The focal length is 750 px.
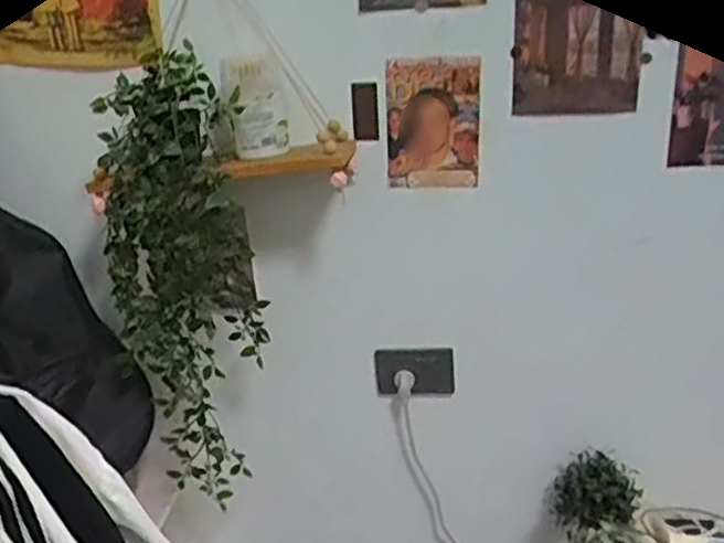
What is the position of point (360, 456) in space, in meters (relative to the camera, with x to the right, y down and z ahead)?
(-0.003, 0.354, 1.439)

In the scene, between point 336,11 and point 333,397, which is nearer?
point 336,11

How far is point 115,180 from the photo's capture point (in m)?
1.105

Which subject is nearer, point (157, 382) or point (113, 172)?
point (113, 172)

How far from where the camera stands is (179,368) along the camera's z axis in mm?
1183

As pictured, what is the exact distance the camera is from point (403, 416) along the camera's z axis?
1.370 m

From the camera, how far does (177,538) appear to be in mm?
1511

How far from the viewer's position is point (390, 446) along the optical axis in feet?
4.620

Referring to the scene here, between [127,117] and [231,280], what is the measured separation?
11.37 inches

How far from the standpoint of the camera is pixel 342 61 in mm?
1236

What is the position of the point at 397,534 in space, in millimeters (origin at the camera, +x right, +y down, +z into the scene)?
(72, 527, 1502)

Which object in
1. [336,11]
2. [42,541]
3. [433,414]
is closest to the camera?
[42,541]

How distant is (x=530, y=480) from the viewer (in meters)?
1.380

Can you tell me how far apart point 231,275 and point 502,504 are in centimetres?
67.5

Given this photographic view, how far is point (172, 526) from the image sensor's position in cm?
150.1

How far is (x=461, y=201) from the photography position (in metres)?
1.333

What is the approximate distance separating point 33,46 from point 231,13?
0.319 metres

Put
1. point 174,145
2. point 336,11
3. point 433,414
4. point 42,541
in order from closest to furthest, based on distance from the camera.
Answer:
point 42,541 → point 174,145 → point 336,11 → point 433,414

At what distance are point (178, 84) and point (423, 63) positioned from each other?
38.6 centimetres

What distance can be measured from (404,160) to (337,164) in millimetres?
166

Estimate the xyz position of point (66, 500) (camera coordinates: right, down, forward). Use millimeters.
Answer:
(-249, 193, 633)

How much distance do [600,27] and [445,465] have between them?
0.828 m

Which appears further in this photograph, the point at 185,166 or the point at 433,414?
the point at 433,414
